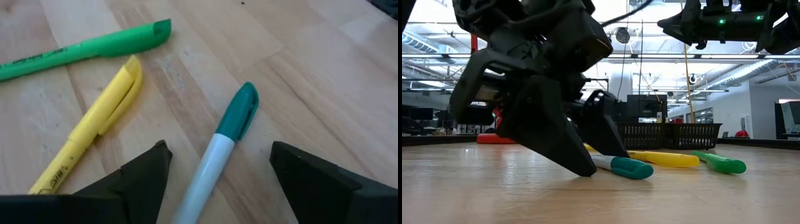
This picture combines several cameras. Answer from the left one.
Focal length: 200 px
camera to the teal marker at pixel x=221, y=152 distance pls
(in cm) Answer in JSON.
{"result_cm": 10}
